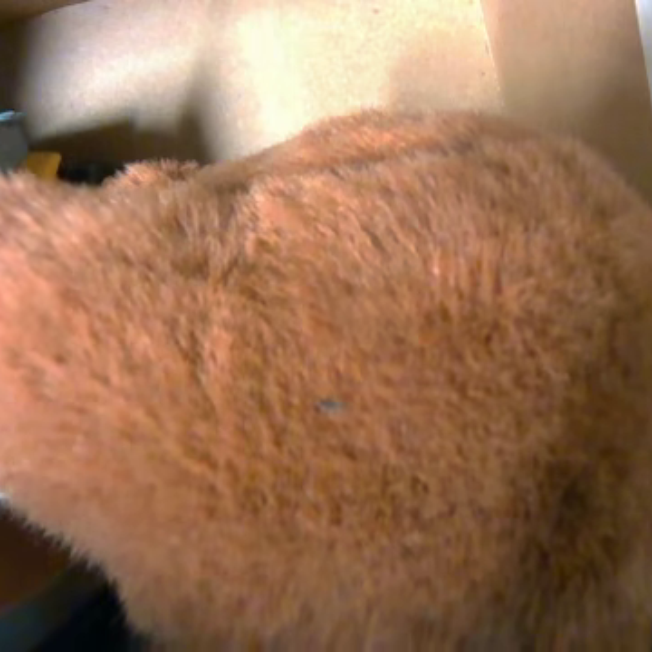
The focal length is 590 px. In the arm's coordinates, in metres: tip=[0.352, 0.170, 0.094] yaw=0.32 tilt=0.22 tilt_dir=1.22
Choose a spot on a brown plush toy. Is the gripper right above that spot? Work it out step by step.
Brown plush toy: at (312, 368)
Going straight down, the gripper lands at: (371, 347)
Offset right in the picture ≈ -0.013 m
Offset up in the picture ≈ 0.037 m, ignoring height (the point only appears below the landing spot because of the viewpoint)
Picture right, in the arm's axes = (cos(yaw), sin(yaw)) = (cos(0.32), sin(0.32)) = (0.949, 0.315)
Picture up, in the arm's axes = (-sin(yaw), cos(yaw)) = (-0.315, 0.949)
Move = offset right * picture right + offset up * picture up = -0.013 * (0.949, 0.315) + 0.037 * (-0.315, 0.949) = (-0.024, 0.031) m
New position = tip + move = (0.352, 0.170) + (-0.024, 0.031) = (0.328, 0.201) m
Length of the move = sqrt((-0.024)^2 + 0.031^2) = 0.039 m
Lined up (within 0.02 m)? 0.039 >= 0.02, so no
